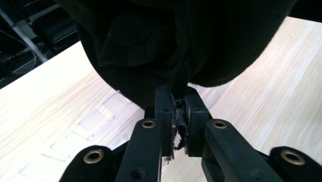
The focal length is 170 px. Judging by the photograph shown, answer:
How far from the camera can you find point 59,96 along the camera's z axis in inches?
13.78

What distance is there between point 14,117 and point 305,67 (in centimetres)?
57.1

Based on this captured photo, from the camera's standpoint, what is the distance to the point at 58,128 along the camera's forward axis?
298 mm

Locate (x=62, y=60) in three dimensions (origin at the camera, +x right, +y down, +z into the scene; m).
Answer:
(-0.260, -0.082, 0.433)

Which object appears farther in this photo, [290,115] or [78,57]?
[78,57]

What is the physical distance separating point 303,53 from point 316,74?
0.06 metres

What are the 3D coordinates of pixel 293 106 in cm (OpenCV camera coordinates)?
(20.7, 2.4, 25.5)

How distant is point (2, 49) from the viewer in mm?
1393

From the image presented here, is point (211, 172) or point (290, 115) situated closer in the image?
point (211, 172)

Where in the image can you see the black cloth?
(178, 42)

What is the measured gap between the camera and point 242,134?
24.1cm

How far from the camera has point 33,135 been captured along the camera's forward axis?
298 millimetres

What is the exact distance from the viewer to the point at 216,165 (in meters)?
0.07

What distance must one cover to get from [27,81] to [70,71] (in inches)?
4.39

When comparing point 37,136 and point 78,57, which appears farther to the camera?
point 78,57

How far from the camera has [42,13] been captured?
895mm

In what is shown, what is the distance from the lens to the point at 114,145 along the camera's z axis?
0.855 feet
